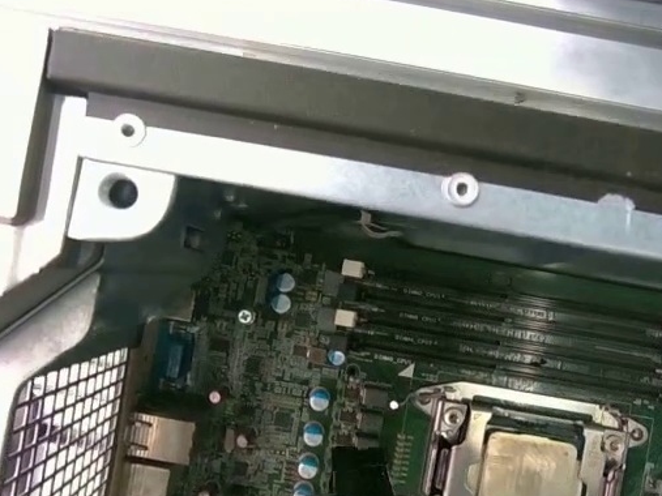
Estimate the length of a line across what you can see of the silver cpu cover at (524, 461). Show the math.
True size ≈ 8.3 cm
Edge pixels: (429, 447), (622, 477)
Size in pixels = sqrt((622 - 429)^2 + (477 - 447)^2) = 195 px
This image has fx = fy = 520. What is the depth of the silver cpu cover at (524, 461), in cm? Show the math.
Depth = focal length * true size / size in pixels = 520 * 8.3 / 195 = 22.1 cm
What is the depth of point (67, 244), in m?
0.079
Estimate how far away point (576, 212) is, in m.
0.076
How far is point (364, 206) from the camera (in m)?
0.076
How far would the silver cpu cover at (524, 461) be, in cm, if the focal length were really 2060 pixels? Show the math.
Depth = focal length * true size / size in pixels = 2060 * 8.3 / 195 = 87.7 cm
